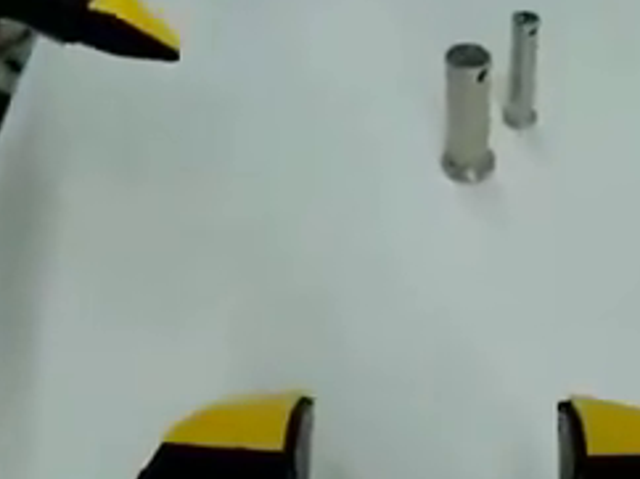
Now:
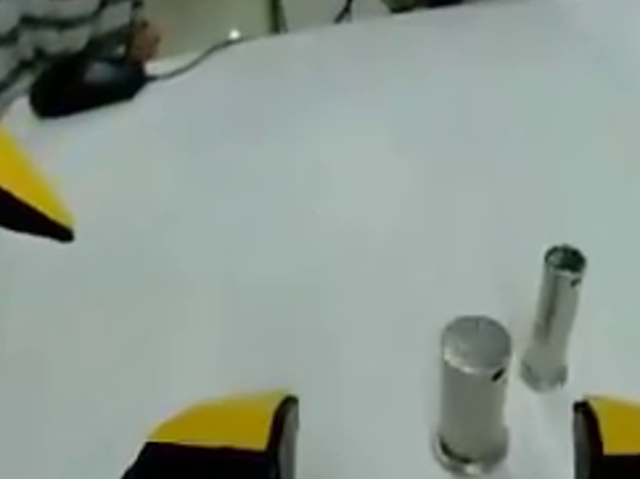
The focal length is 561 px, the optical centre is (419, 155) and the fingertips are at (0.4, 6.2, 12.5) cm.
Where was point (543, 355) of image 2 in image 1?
[518, 106]
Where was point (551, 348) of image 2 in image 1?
[523, 99]
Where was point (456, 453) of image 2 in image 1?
[457, 164]
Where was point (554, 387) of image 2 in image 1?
[531, 124]
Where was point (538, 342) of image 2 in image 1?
[512, 96]
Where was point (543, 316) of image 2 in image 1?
[514, 74]
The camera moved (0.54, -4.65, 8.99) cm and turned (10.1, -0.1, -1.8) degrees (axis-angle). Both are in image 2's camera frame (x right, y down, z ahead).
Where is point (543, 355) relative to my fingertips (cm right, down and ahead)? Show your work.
Same point in image 1: (518, 106)
Lens distortion: too large to triangulate
Depth ≈ 18.7 cm
Right of the camera ≈ 4.4 cm
Down from the camera ≈ 7.1 cm
Offset = (right, down, depth) - fingertips = (4.4, 7.1, 18.7) - (0.4, 6.2, 12.5) = (4.0, 0.9, 6.2) cm
Between the fingers? no
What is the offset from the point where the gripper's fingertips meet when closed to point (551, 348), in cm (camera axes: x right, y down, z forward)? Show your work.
Same point in image 1: (523, 99)
Lens distortion: too large to triangulate
Depth ≈ 18.3 cm
Right of the camera ≈ 4.6 cm
Down from the camera ≈ 6.7 cm
Offset = (right, down, depth) - fingertips = (4.6, 6.7, 18.3) - (0.4, 6.2, 12.5) = (4.2, 0.5, 5.8) cm
Between the fingers? no
